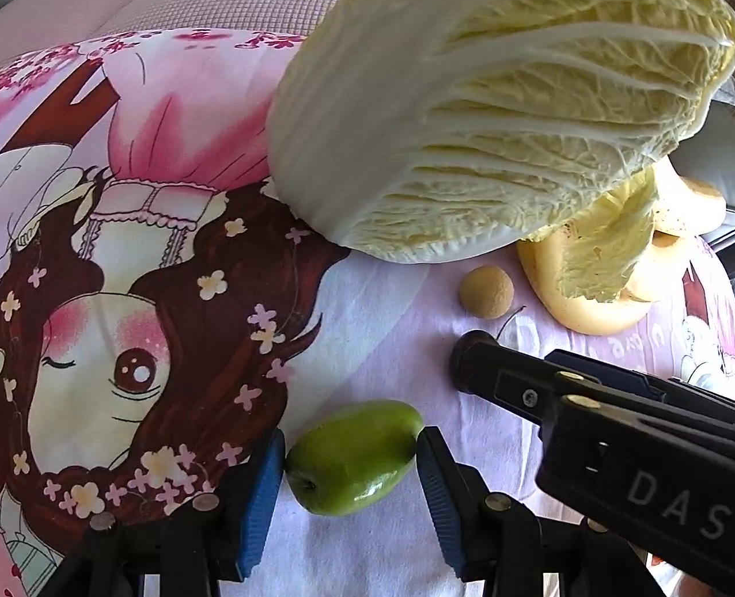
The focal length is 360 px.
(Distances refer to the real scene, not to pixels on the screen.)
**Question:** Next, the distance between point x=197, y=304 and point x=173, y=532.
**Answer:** About 0.088 m

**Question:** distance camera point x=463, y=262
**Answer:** About 0.160 m

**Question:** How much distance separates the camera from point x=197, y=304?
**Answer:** About 0.127 m

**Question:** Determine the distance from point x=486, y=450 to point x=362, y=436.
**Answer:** About 0.064 m

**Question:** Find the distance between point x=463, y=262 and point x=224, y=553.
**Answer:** About 0.146 m

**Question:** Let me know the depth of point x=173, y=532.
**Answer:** About 0.058 m

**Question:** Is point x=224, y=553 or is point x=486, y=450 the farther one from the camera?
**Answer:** Point x=486, y=450

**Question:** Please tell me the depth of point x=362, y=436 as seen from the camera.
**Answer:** About 0.107 m

